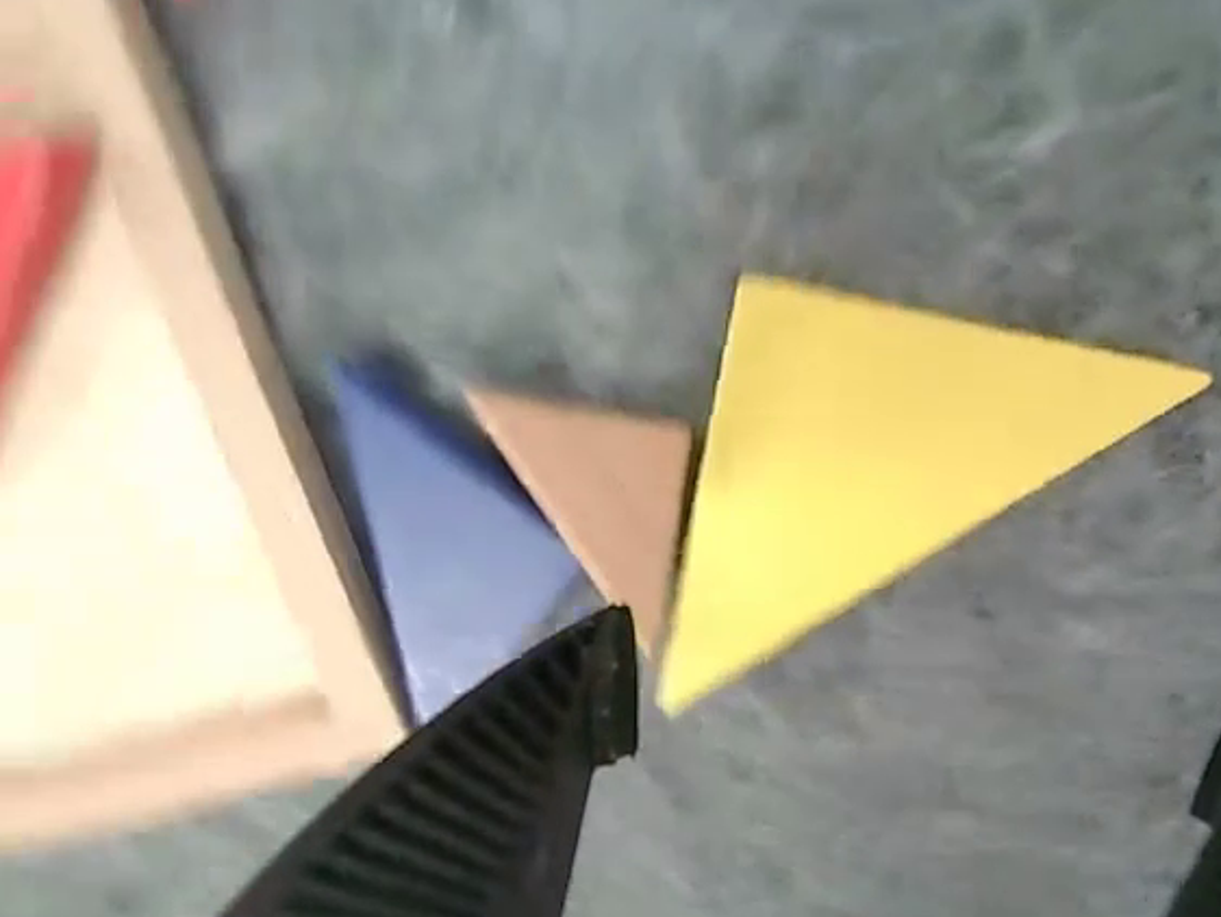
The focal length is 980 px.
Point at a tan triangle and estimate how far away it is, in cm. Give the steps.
Position in the image: (598, 487)
Endpoints: (559, 530), (694, 434)
Apparent span = sqrt((694 - 559)^2 + (530 - 434)^2) = 166 px
Actual span ≈ 2.6 cm
Distance from the camera = focal length * actual span / apparent span = 980 * 2.6 / 166 = 15.3 cm
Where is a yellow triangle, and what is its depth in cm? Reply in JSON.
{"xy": [870, 455], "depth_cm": 14.9}
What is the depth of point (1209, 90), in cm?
13.4
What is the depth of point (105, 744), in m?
0.180
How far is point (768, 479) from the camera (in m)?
0.151
